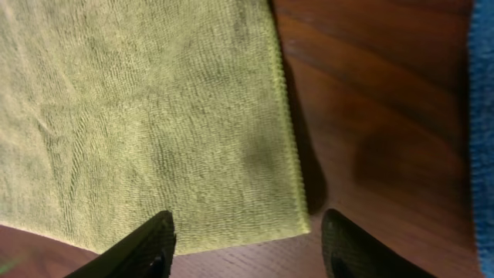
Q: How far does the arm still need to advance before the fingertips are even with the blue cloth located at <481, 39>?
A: 0.016 metres
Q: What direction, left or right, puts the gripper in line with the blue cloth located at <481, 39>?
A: right
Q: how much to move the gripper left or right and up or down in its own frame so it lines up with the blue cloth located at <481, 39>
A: right 0.077 metres / up 0.066 metres
